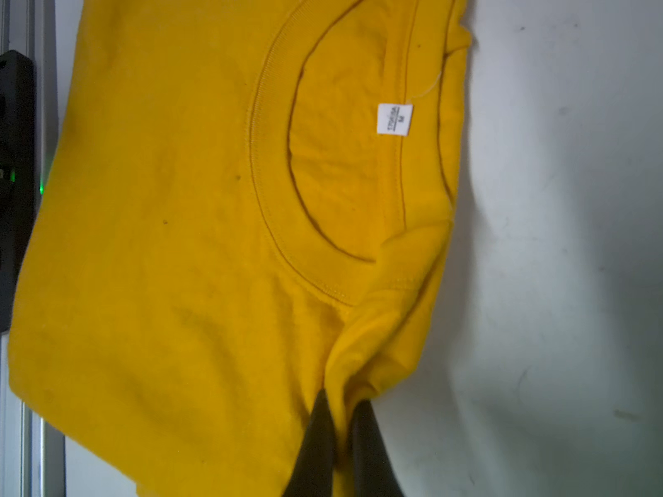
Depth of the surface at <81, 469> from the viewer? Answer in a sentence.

It's about 15.4 cm away.

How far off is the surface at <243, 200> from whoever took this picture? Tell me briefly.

13.3 cm or so.

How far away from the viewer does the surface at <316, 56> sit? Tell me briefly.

13.3 cm.

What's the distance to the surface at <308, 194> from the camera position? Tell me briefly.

Maybe 12.4 cm.

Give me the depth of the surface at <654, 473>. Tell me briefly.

Approximately 9.4 cm.

